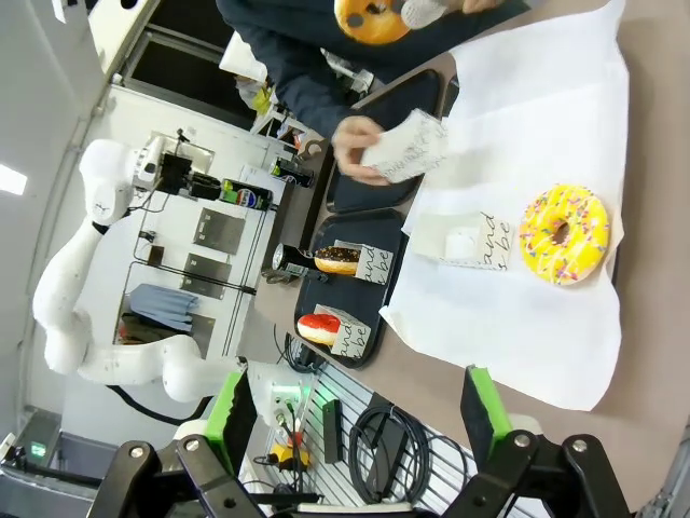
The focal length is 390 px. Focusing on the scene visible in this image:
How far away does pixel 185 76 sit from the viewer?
403.3 centimetres

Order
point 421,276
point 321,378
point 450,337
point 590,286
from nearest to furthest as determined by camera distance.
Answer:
1. point 590,286
2. point 450,337
3. point 421,276
4. point 321,378

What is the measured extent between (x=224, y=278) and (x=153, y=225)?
1.04m

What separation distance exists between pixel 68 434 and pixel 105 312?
1.64 metres

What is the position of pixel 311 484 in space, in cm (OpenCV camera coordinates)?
(-9.0, 55.9, 89.7)

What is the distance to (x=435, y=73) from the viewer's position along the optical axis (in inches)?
24.28

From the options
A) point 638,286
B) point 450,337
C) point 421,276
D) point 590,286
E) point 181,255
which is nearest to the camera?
point 638,286

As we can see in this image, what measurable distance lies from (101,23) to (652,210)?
4955 mm

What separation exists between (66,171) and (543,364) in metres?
4.61

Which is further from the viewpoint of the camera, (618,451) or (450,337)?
(450,337)

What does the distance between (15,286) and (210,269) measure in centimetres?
225.2

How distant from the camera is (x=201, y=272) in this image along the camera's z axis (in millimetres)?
4268

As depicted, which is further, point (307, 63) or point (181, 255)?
point (181, 255)

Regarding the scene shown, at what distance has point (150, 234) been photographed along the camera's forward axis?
13.103 feet

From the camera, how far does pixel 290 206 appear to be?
113.6 cm

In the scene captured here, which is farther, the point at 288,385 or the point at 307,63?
the point at 288,385

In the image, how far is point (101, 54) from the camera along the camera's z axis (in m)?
3.24

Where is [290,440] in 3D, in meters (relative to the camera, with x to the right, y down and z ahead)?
(-0.152, 0.477, 0.993)

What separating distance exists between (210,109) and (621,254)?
4718mm

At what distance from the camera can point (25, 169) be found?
254.8 centimetres

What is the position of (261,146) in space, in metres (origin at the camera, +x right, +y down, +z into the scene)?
(-1.013, -1.446, 4.468)

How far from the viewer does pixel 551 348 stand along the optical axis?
311 millimetres

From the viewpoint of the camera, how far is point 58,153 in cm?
310.9
